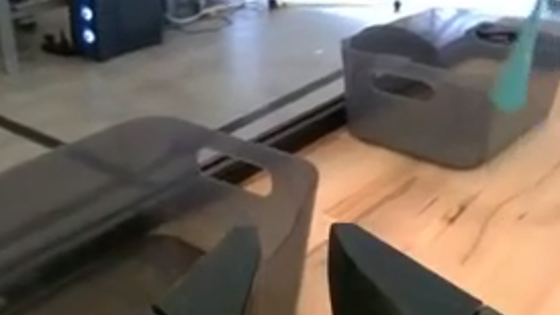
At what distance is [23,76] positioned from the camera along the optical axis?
317.6cm

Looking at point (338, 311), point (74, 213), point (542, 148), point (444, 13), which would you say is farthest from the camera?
point (444, 13)

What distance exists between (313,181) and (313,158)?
0.200 metres

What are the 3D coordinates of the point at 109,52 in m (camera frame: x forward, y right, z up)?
(3.318, -0.875, 0.538)

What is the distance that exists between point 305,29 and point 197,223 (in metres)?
3.517

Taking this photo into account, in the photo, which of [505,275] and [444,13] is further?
[444,13]

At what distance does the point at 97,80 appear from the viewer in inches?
121.89

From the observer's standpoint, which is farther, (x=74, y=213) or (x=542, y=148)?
(x=542, y=148)

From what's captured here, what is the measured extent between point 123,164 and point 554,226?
0.287 meters

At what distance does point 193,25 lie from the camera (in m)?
3.914

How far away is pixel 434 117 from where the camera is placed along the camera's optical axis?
521 mm

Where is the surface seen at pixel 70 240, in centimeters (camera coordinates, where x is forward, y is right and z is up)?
(39.1, -12.6, -5.0)

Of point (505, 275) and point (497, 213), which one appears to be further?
point (497, 213)

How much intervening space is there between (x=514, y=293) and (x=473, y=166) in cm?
15.5

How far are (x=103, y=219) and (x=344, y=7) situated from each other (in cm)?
379.9

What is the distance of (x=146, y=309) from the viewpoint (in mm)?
369

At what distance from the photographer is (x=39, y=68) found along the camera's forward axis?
3.265 m

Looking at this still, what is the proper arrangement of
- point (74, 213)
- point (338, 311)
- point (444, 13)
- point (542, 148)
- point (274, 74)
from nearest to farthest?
point (338, 311)
point (74, 213)
point (542, 148)
point (444, 13)
point (274, 74)

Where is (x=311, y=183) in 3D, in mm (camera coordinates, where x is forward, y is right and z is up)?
(344, 15, -13)

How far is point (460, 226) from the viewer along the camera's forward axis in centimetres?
45.5

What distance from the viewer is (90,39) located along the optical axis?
129.27 inches

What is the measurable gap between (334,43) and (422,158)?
3.115 m

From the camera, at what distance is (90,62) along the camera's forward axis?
334.7 cm
